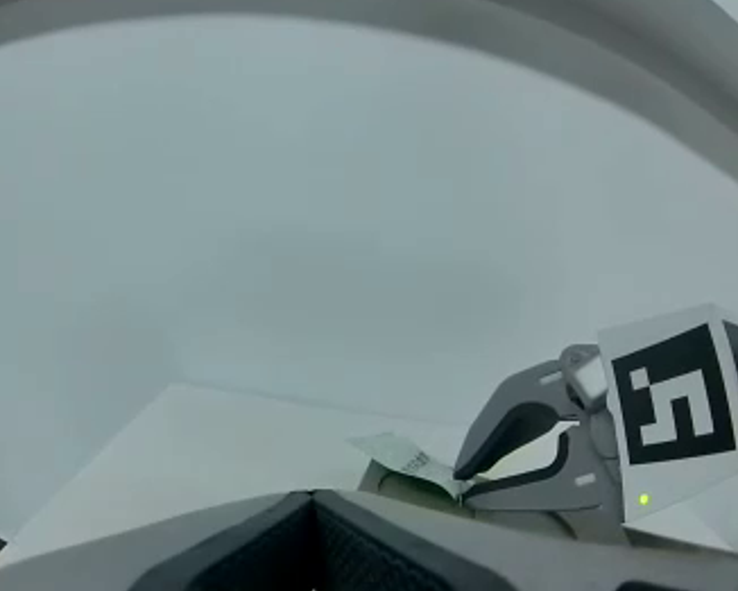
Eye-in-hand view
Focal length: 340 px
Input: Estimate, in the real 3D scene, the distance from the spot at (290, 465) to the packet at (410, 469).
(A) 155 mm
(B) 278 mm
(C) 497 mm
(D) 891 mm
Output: (A)
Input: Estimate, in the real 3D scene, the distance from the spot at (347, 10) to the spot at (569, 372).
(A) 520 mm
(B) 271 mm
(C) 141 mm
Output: (A)
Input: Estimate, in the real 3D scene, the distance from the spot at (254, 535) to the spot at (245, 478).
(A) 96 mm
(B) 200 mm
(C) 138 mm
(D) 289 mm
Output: (D)
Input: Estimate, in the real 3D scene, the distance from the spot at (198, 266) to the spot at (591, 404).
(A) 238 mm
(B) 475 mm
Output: (B)
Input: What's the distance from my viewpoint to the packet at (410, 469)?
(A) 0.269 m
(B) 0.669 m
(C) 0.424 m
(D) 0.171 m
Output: (A)
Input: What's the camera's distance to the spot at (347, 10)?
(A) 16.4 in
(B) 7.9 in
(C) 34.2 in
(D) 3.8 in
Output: (A)
